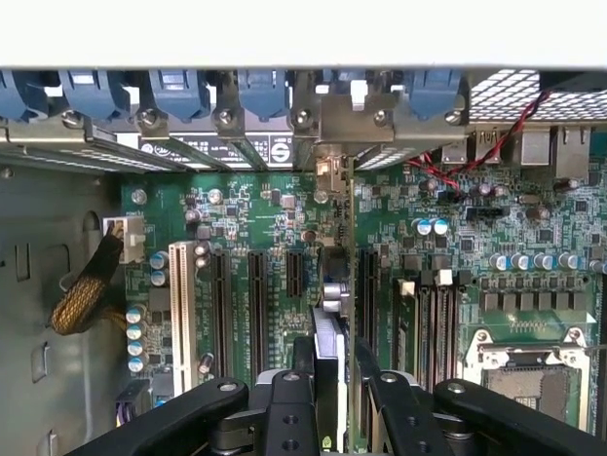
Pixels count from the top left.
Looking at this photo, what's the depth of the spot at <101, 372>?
around 7.8 inches

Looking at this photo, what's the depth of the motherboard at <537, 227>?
around 8.5 inches

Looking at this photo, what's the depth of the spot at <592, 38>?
around 2.4 inches

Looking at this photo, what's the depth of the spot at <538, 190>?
around 8.5 inches

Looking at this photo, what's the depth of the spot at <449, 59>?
around 2.4 inches

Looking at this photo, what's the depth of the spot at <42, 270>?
around 6.1 inches

